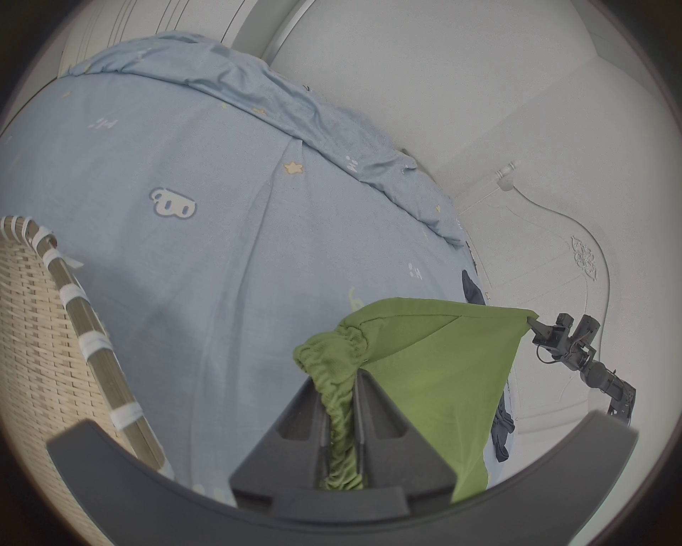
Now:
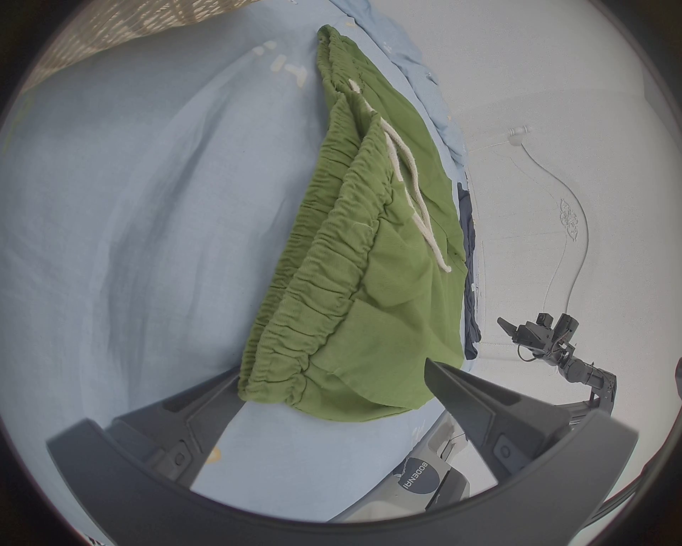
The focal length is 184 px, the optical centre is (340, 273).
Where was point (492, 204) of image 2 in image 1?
[502, 266]
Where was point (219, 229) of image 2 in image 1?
out of view
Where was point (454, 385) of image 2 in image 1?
on the gripper
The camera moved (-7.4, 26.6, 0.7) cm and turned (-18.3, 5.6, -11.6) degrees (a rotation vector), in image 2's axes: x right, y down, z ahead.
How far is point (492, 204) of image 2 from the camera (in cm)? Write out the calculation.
Match in image 1: (502, 266)
Lens distortion: too large to triangulate
Depth by eye ≈ 82.3 cm
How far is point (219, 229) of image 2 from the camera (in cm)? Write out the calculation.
Match in image 1: out of view, so can't triangulate
Depth by eye ≈ 7.2 cm
